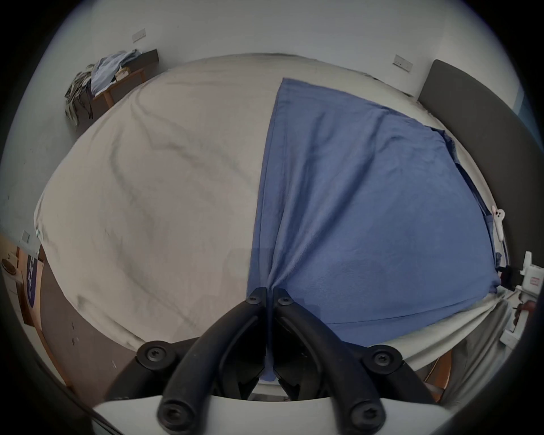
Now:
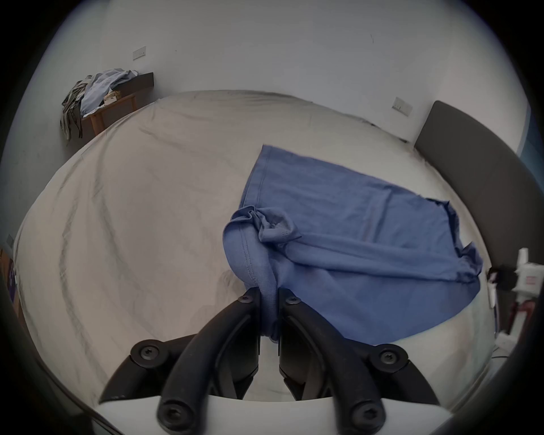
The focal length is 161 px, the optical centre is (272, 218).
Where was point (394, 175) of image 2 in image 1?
[392, 107]
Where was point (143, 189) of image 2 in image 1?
[194, 102]
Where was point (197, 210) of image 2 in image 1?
[245, 103]
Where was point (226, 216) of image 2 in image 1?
[268, 105]
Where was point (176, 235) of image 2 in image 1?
[233, 113]
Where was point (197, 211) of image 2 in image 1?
[246, 104]
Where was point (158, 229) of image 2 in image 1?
[217, 113]
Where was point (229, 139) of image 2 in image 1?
[254, 77]
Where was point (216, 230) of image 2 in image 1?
[263, 109]
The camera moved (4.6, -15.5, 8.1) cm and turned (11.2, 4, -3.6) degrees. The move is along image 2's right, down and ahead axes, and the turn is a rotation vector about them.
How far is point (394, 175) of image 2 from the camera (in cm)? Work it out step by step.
Match in image 1: (392, 107)
Lens distortion: too large to triangulate
Depth by eye: about 39.4 cm
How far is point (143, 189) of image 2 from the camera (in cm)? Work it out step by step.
Match in image 1: (194, 102)
Lens distortion: too large to triangulate
Depth by eye: about 21.3 cm
